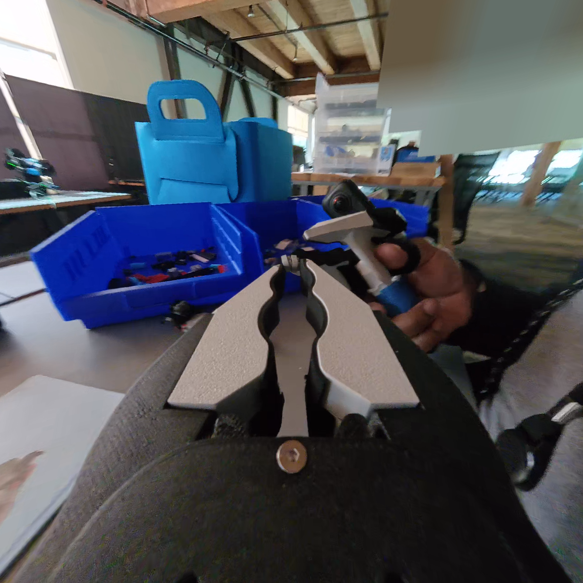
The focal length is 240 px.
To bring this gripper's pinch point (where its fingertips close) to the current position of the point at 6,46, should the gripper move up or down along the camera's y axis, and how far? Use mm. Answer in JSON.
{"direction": "up", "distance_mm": 2598}

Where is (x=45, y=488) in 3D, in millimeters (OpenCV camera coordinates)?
(-155, 124, 154)

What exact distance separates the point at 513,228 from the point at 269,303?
5.770 meters

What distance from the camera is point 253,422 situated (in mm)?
188

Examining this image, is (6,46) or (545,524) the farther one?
(6,46)

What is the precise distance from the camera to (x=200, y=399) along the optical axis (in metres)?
0.065

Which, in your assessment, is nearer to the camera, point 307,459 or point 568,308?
point 307,459

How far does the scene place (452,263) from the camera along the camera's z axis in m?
0.222

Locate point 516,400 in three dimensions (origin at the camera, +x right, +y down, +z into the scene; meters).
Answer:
(0.169, 0.082, 0.184)

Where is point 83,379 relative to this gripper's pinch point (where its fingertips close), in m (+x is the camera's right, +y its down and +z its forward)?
(-0.198, 0.100, 0.080)

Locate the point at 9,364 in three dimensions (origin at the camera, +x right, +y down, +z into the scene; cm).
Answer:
(-28.5, 7.4, 24.7)

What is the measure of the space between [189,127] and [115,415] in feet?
2.065

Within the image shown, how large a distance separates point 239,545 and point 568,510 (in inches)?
7.16

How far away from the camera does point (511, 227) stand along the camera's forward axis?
4.303m

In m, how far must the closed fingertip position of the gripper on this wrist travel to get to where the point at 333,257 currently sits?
0.081

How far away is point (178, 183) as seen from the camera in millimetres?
592

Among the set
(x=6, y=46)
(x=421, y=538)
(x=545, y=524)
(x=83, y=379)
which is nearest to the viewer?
(x=421, y=538)

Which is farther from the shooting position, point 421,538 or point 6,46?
point 6,46

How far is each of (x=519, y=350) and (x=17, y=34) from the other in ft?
16.117

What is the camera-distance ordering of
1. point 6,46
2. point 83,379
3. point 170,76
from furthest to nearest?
point 170,76 > point 6,46 > point 83,379

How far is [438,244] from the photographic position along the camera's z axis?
175.4cm

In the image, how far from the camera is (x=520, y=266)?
2741 millimetres

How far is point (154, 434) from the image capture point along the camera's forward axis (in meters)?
0.058

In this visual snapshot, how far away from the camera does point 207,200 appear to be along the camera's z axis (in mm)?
586

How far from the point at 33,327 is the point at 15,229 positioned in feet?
9.108

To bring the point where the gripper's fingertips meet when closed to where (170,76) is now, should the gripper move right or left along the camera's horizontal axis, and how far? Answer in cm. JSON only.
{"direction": "left", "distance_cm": 210.7}

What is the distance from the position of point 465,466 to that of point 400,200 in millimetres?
2665
